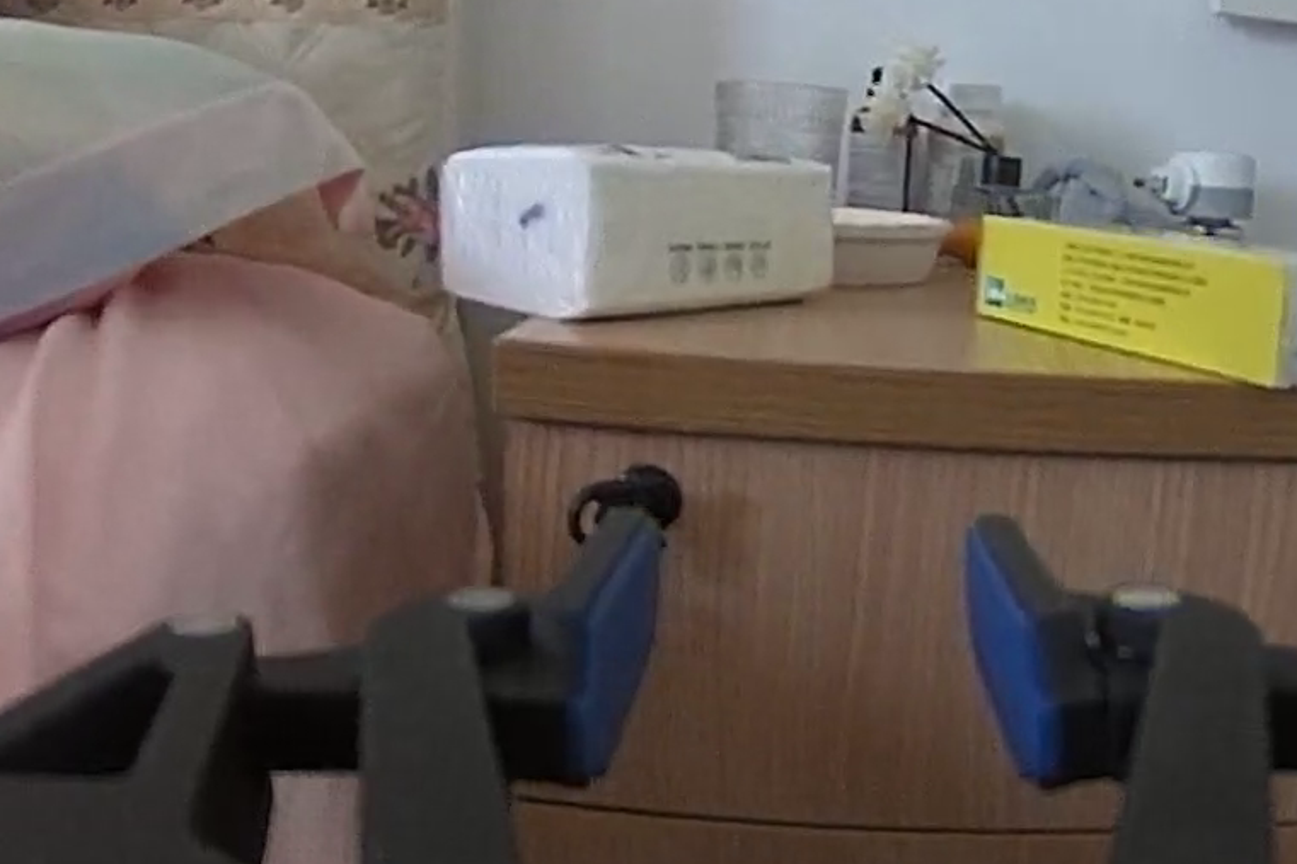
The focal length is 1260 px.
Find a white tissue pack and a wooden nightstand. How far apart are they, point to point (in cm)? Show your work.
White tissue pack: at (639, 229), depth ≈ 44.6 cm
Wooden nightstand: at (1180, 513), depth ≈ 40.7 cm
Gap in the image plane ≈ 20.9 cm
Depth gap = 44.6 - 40.7 = 3.9 cm
Straight-line distance = √(gap in the image plane² + depth gap²) = √(20.9² + 3.9²) = 21.3 cm
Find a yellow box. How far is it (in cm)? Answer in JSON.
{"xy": [1181, 297], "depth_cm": 42.1}
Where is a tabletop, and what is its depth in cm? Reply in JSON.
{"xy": [841, 348], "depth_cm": 42.6}
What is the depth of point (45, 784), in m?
0.064
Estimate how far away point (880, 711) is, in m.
0.415
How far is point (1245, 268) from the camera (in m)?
0.395
